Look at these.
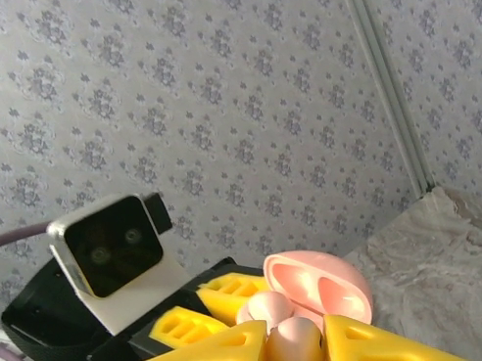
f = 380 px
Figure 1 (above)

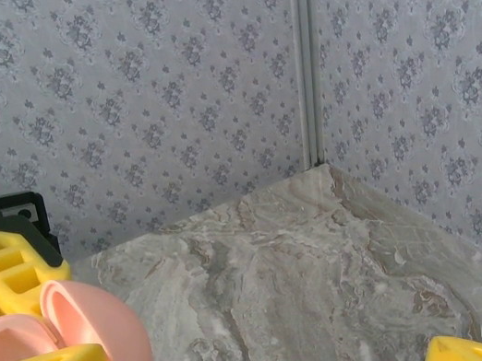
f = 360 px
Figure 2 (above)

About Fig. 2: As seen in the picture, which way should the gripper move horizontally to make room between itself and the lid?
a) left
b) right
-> b
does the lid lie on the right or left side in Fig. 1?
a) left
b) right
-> b
